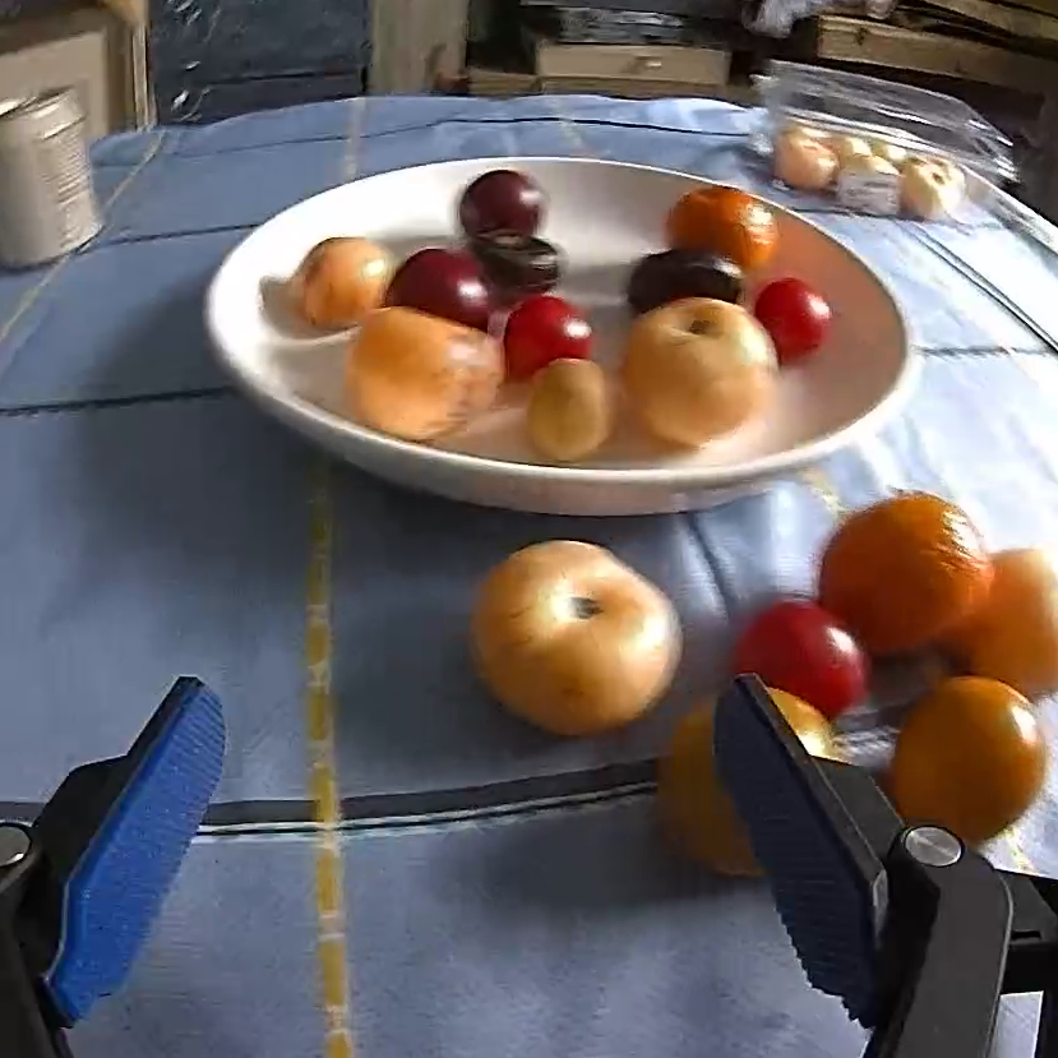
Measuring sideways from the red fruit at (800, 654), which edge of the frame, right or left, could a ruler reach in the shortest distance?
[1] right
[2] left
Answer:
1
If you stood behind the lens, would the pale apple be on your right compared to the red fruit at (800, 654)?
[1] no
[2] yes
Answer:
1
